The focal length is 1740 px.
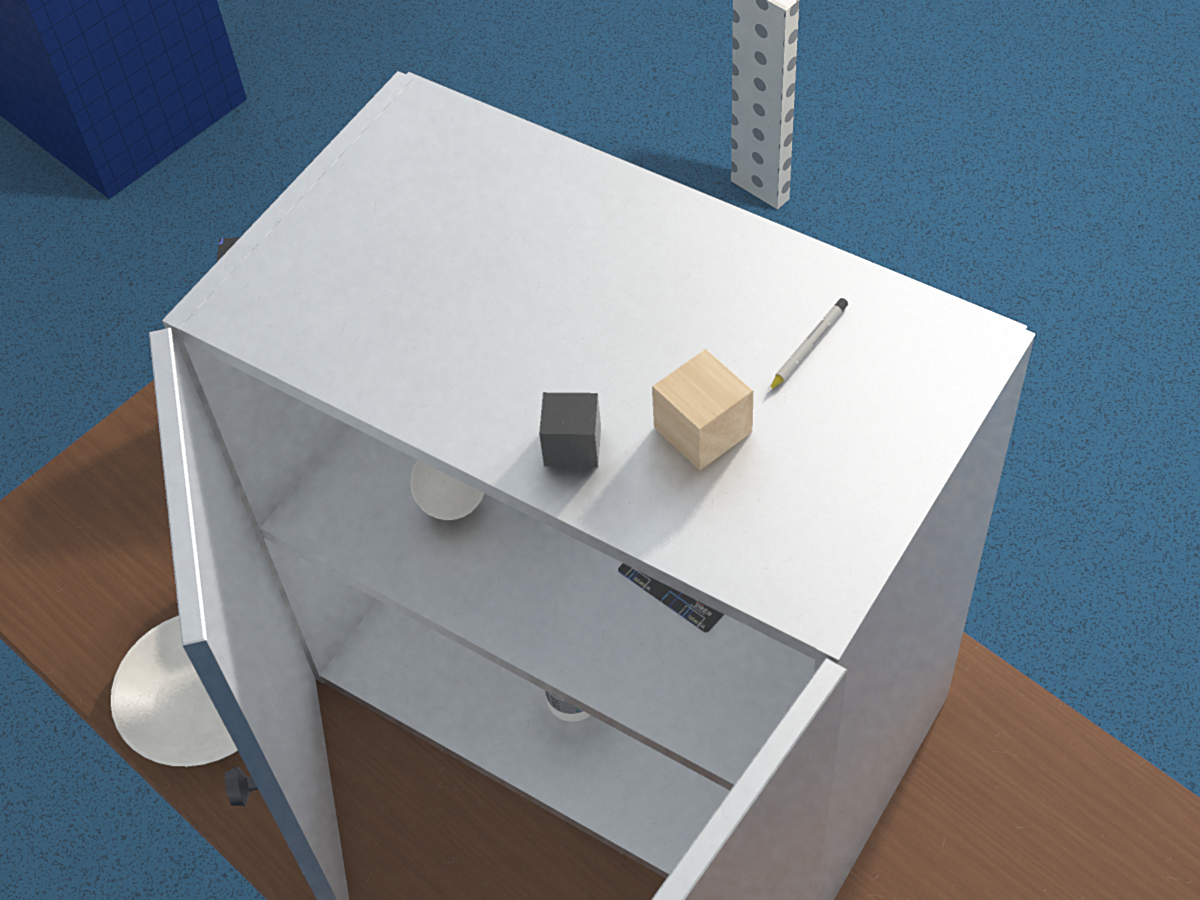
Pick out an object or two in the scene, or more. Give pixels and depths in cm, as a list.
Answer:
- cube (702, 409): 101.9 cm
- pen (809, 342): 108.8 cm

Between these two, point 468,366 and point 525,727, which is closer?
point 468,366

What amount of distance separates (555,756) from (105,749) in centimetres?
127.7

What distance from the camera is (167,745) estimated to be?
1.508 m

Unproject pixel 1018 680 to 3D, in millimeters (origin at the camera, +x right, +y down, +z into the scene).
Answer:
(364, 200, 1510)

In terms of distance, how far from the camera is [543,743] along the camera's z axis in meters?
1.484

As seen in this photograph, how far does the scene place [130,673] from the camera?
60.64 inches

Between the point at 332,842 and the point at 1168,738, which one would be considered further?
the point at 1168,738

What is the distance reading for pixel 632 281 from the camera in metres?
1.133

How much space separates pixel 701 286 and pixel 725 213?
6.5cm

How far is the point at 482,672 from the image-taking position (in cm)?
152.6

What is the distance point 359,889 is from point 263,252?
1.854 ft

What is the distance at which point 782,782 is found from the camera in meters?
0.962

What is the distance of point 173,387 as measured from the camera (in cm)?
110.4

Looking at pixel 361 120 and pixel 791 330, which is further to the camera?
pixel 361 120

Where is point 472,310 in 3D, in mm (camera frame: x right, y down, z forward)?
(-83, -91, 1127)

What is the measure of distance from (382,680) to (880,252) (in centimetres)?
170.7

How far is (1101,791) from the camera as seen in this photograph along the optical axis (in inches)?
57.01
